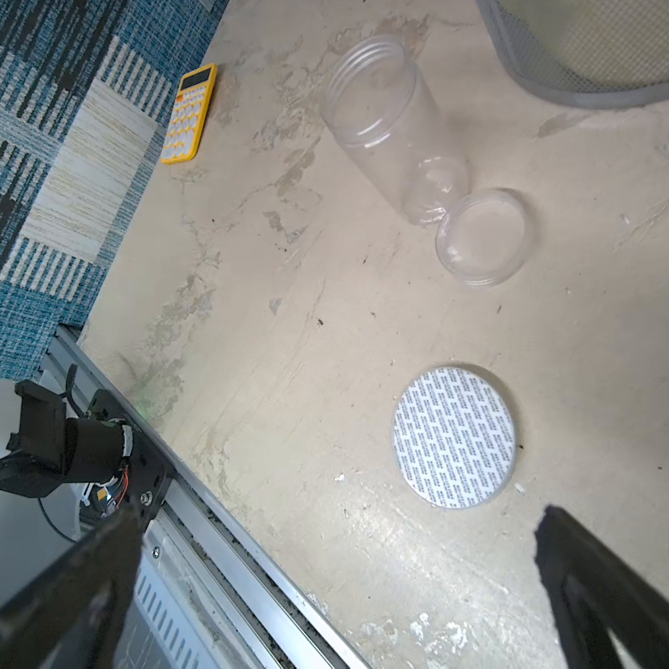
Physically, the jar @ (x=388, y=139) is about 0.127 meters in length.
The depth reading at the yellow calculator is 0.598 meters.
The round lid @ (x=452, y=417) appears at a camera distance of 0.277 meters.
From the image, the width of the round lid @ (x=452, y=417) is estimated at 0.082 meters.
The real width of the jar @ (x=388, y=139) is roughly 0.063 meters.
